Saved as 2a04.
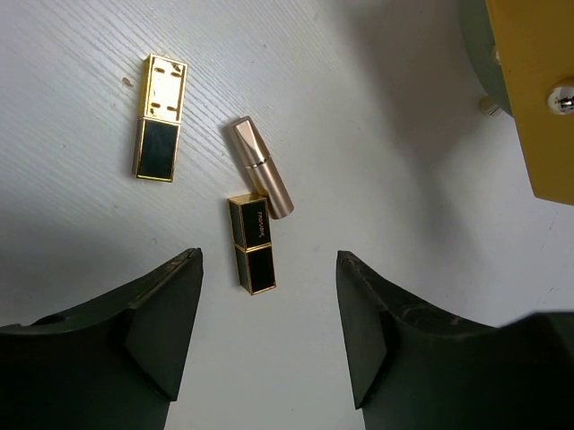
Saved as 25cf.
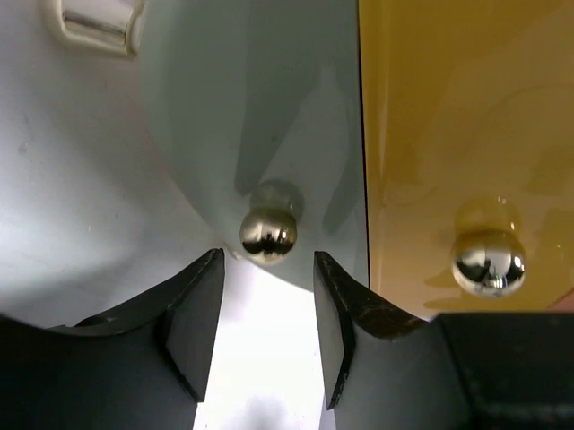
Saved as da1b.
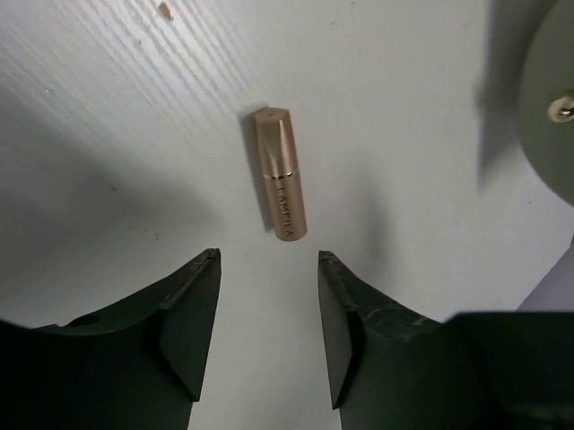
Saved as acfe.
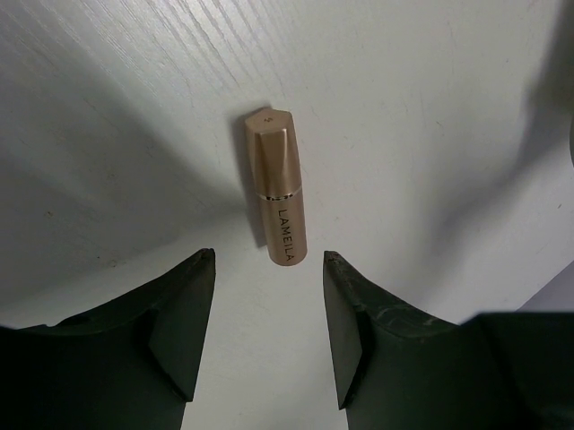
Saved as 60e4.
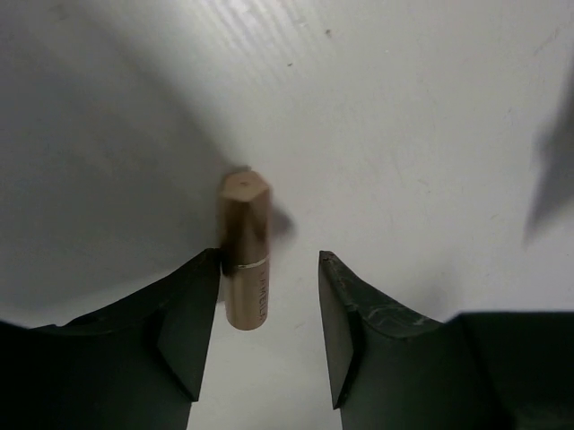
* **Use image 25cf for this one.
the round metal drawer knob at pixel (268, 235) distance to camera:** 134 millimetres
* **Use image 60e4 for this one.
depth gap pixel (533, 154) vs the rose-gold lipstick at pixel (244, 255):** 71 millimetres
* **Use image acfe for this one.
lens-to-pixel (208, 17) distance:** 113 millimetres
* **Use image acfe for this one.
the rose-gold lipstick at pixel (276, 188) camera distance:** 147 millimetres
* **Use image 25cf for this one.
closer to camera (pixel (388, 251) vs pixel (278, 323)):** Pixel (388, 251)
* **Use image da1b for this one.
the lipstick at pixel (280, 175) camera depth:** 190 millimetres
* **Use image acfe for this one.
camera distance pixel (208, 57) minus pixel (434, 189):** -131 millimetres
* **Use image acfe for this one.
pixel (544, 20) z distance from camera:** 201 millimetres
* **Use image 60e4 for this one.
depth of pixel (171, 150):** 116 millimetres
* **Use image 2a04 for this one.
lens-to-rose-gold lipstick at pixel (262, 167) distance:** 256 millimetres
